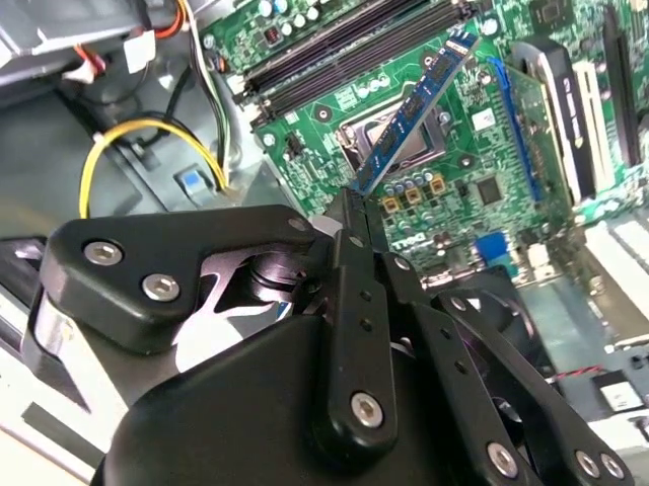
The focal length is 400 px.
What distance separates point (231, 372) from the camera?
0.222 ft

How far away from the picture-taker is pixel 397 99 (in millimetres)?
261

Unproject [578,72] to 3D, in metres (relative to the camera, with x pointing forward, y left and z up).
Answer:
(0.237, -0.153, 0.100)

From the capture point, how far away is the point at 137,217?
86mm

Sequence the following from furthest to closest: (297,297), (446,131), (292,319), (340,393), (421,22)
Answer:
(446,131) > (421,22) > (297,297) > (292,319) > (340,393)

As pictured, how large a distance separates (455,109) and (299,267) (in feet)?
0.666

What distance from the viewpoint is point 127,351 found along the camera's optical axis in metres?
0.071

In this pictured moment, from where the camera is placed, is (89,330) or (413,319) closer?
(89,330)

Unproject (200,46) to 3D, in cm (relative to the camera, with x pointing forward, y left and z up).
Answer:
(24.8, 7.7, 12.1)

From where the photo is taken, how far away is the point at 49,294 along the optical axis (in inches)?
2.82

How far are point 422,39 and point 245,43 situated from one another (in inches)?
4.34

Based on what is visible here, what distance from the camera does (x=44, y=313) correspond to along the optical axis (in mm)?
75

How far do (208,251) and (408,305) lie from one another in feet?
0.167

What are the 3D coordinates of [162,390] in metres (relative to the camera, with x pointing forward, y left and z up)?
(0.060, 0.024, -0.023)

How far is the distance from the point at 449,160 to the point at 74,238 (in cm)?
25.9

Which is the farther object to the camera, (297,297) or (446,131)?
(446,131)

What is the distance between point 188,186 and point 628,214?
1.107ft

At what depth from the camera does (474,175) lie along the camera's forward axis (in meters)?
0.291

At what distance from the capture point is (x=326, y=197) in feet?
1.017

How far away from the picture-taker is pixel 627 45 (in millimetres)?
229

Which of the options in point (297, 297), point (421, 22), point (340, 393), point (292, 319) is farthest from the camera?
point (421, 22)

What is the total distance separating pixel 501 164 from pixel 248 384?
26.9 centimetres
